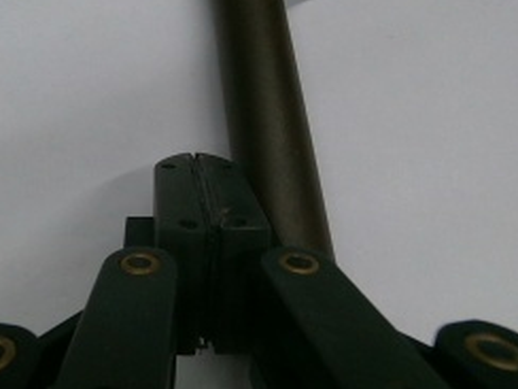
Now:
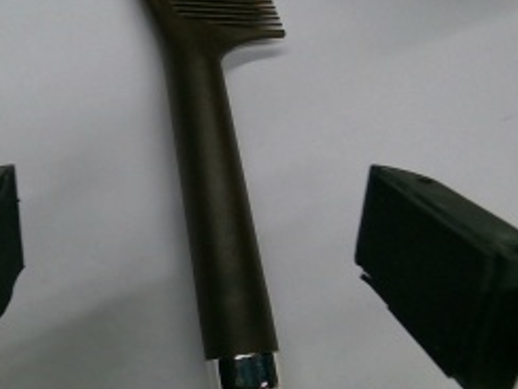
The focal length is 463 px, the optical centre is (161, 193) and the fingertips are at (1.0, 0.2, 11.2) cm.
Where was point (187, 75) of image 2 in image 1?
[240, 2]
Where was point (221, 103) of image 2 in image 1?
[282, 39]
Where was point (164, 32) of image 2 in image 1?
out of view
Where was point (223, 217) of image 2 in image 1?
[283, 171]
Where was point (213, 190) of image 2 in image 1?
[270, 141]
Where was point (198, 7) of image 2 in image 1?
out of view
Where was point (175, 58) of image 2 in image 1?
out of view
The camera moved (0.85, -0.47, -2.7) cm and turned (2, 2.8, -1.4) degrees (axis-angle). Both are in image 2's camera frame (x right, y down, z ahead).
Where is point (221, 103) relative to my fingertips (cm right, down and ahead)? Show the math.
Same point in image 1: (282, 39)
Lens distortion: small
Without the rotation = (282, 39) rotated by (-2, -2.8, 1.4) degrees = (260, 61)
Shift in y = 61 - 103 = -42 px
Pixels from centre = 61 - 193 = -132 px
Depth = (focal length * move down - pixels from centre * move ahead) / shift = (463 * (-0.47) - (-132) * (-2.7)) / (-42) = (-217.61 - 356.4) / (-42) = -574.01 / (-42) = 13.7 cm
Right of the camera = (x - centre x) * depth / focal length = (221 - 161) * 13.7 / 463 = 1.8 cm
Down from the camera = (y - centre y) * depth / focal length = (103 - 193) * 13.7 / 463 = -2.7 cm
From the fingertips = (right, down, depth) - fingertips = (1.8, -2.7, 13.7) - (1.0, 0.2, 11.2) = (0.8, -2.9, 2.5) cm
Would the fingertips close on that exact spot? no
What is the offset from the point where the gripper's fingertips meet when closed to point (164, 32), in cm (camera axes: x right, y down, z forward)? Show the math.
Same point in image 1: out of view, so can't triangulate
Estimated depth: about 15.4 cm
Right of the camera = (x - centre x) * depth / focal length = (164 - 161) * 15.4 / 463 = 0.1 cm
Down from the camera = (y - centre y) * depth / focal length = (32 - 193) * 15.4 / 463 = -5.4 cm
From the fingertips = (right, down, depth) - fingertips = (0.1, -5.4, 15.4) - (1.0, 0.2, 11.2) = (-0.9, -5.6, 4.2) cm
Would the fingertips close on that exact spot? no
